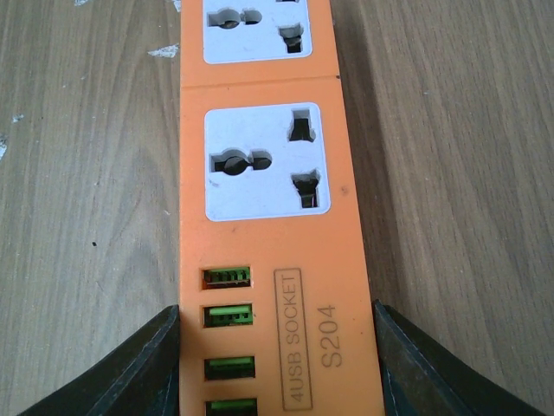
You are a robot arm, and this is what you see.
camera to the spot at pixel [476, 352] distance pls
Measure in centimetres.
10.8 cm
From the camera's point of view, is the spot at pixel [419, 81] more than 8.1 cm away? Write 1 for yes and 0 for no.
1
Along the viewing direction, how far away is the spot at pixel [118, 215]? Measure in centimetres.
12.5 cm
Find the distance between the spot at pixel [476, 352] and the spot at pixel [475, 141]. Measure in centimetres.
7.5 cm
